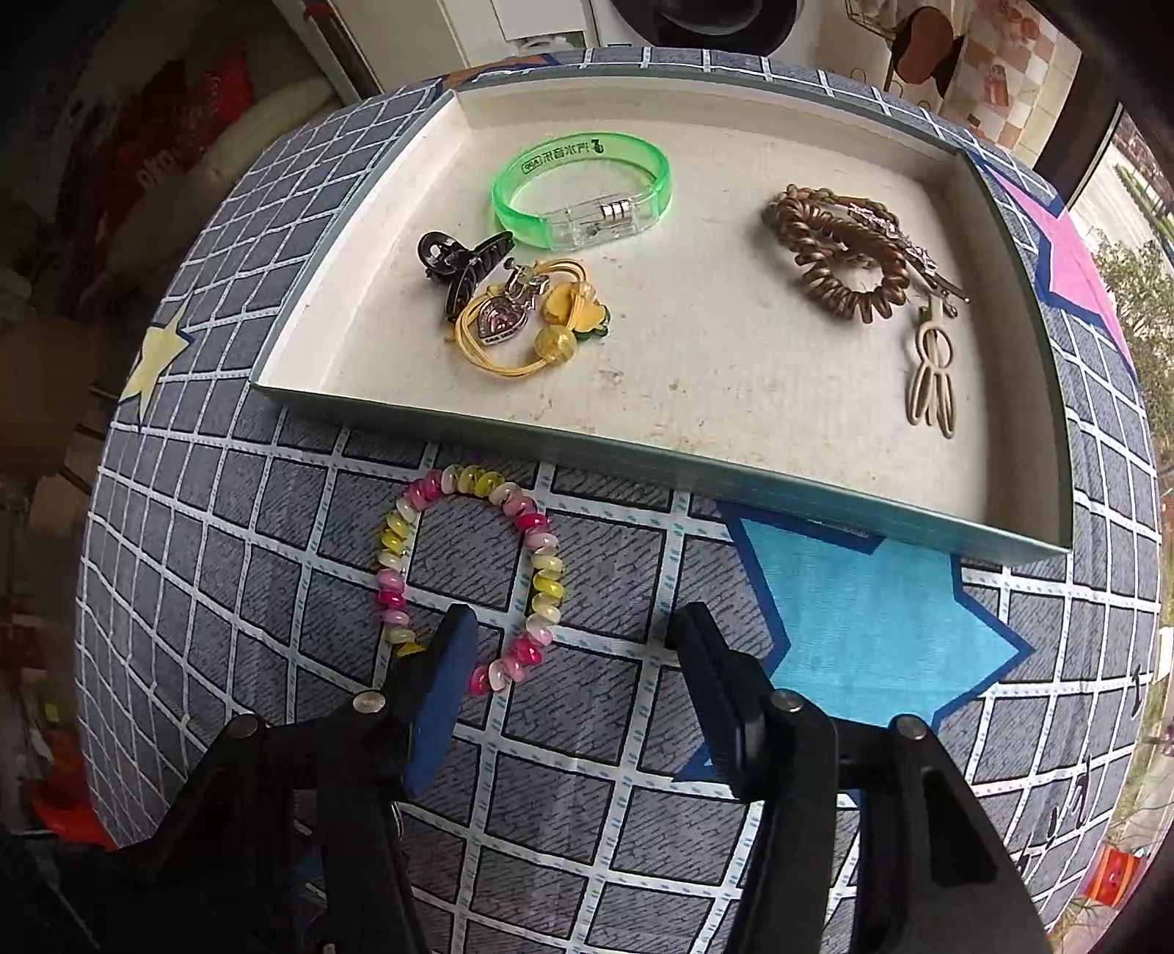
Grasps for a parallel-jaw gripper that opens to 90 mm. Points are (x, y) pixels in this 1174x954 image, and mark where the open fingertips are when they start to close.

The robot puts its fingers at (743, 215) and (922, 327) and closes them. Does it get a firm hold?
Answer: Yes

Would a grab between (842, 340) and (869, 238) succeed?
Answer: No

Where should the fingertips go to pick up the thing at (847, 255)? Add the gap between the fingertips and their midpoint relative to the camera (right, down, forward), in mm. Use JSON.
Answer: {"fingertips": [[754, 200], [919, 352]], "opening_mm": 90, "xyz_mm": [98, -88, 132]}

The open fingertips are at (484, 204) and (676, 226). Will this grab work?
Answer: Yes

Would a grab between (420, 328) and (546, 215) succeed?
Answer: Yes

